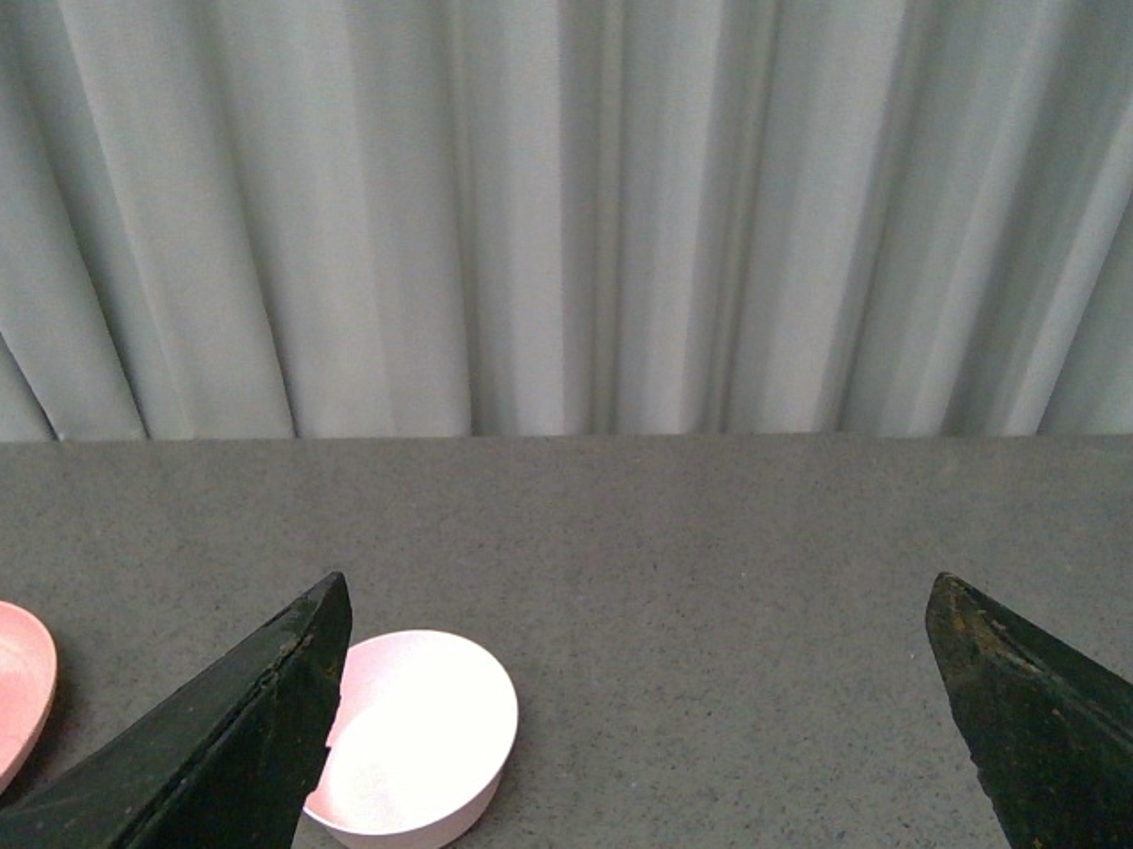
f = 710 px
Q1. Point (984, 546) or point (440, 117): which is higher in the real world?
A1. point (440, 117)

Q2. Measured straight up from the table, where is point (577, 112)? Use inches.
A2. 11.7 inches

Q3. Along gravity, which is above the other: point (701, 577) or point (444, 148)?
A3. point (444, 148)

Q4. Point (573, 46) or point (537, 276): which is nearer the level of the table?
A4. point (537, 276)

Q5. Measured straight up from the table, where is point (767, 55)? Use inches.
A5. 13.3 inches

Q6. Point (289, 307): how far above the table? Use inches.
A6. 5.3 inches

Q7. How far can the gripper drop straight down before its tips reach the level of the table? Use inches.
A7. 11.3 inches

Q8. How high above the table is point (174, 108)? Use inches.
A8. 11.9 inches

